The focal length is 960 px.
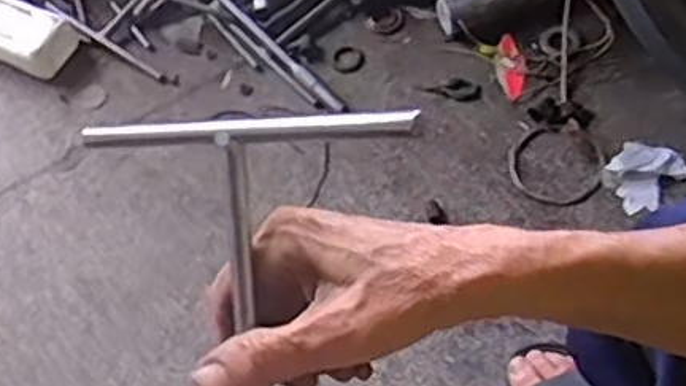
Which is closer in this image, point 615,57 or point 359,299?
point 359,299

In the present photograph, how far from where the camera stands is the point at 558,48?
3.899ft

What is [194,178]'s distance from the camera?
44.92 inches

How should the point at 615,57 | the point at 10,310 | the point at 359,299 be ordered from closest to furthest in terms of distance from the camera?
the point at 359,299 < the point at 10,310 < the point at 615,57

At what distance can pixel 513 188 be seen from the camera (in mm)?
1076

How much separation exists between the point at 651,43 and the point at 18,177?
0.74 meters

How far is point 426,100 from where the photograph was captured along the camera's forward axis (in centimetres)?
117.5

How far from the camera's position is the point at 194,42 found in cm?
123.6

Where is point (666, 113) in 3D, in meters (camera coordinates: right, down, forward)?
(0.387, -0.095, 1.129)

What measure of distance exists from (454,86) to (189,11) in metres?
0.36

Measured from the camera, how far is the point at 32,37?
1207 millimetres

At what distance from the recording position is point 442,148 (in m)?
1.11

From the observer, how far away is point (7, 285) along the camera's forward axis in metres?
1.08

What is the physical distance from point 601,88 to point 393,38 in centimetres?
26.8

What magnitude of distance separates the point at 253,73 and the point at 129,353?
1.264 feet

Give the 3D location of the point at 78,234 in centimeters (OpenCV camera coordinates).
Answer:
(-30.2, 4.7, 111.4)

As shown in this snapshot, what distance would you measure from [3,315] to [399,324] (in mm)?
792

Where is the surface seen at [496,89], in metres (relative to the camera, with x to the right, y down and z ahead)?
(0.187, -0.126, 1.159)

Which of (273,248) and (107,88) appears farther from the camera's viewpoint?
(107,88)

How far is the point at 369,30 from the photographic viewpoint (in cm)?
122.3

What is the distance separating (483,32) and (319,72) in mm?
212

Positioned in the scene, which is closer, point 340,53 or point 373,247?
point 373,247

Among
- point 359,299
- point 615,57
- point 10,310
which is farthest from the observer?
point 615,57
